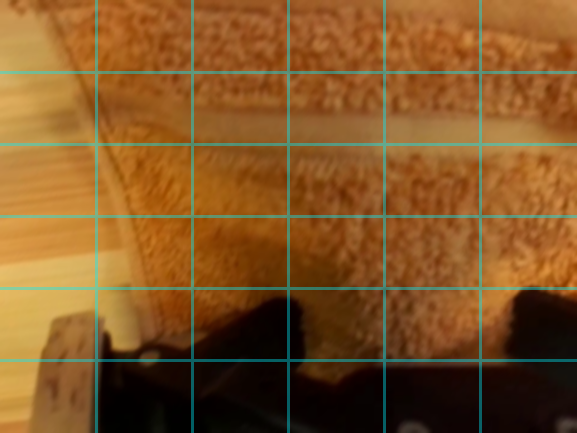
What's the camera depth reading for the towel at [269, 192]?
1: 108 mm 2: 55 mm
1
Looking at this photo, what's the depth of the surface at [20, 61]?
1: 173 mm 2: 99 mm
2
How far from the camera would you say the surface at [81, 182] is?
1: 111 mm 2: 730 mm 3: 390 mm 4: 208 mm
1
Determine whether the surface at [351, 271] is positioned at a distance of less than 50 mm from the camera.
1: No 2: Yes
1
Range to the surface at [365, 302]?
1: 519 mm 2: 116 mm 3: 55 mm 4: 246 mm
2
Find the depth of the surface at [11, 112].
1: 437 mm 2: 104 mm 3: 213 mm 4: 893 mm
2
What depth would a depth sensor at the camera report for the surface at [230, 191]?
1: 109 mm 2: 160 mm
1
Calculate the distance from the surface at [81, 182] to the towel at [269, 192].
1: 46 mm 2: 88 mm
1
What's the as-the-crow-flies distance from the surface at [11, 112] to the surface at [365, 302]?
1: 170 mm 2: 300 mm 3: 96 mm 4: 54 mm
3
